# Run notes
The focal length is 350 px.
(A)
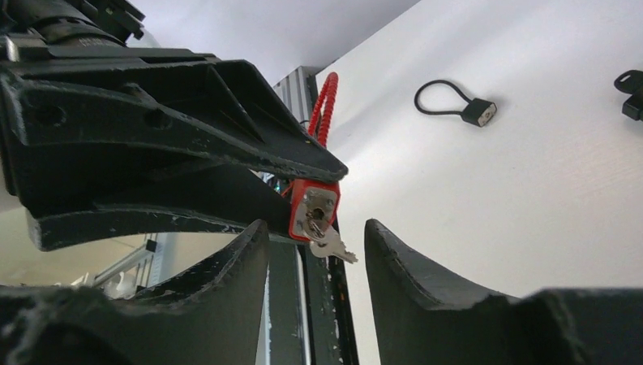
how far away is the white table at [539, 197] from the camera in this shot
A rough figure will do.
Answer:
0.38 metres or so.
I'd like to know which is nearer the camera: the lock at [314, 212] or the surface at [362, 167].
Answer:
The lock at [314, 212] is in front.
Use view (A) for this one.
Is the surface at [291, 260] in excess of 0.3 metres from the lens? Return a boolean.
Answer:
true
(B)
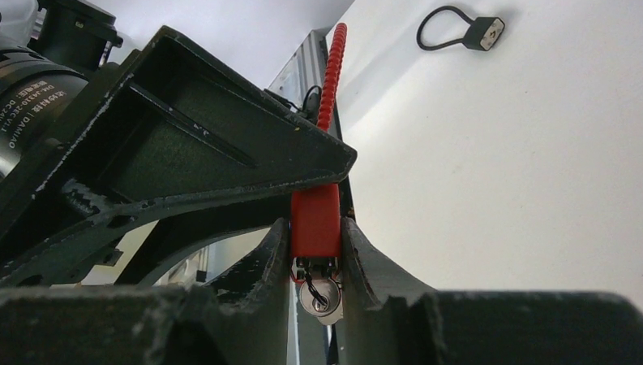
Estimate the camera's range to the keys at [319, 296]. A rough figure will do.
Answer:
0.13 metres from the camera.
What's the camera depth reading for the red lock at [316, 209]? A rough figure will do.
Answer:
The red lock at [316, 209] sits about 0.13 metres away.
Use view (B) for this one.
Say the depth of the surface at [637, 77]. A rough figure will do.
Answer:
About 0.27 metres.
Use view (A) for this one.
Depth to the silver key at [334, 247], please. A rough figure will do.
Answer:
Roughly 0.17 metres from the viewpoint.
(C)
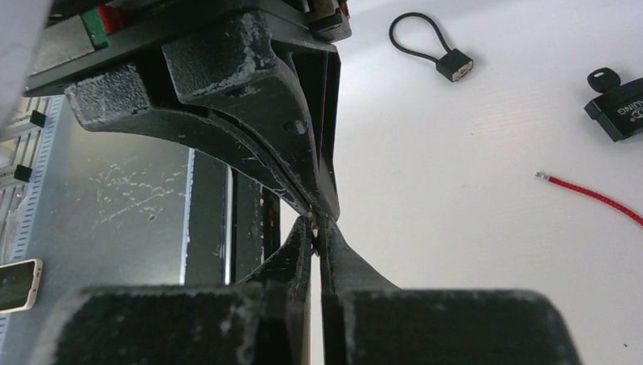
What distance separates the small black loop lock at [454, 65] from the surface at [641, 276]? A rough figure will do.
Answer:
Around 0.29 metres.
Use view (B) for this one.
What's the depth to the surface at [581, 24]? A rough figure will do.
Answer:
About 0.31 metres from the camera.
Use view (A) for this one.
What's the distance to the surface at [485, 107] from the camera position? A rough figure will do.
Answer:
The surface at [485, 107] sits about 0.46 metres away.
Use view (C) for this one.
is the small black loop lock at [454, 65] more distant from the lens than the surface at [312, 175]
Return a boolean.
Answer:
true
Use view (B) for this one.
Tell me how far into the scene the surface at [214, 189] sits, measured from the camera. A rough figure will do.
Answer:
I'd say 0.12 metres.
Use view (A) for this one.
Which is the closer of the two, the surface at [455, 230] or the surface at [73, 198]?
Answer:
The surface at [73, 198] is closest.
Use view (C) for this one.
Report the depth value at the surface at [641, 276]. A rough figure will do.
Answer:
0.32 metres or so.
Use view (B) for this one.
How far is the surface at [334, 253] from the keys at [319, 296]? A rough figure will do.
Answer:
My estimate is 0.02 metres.
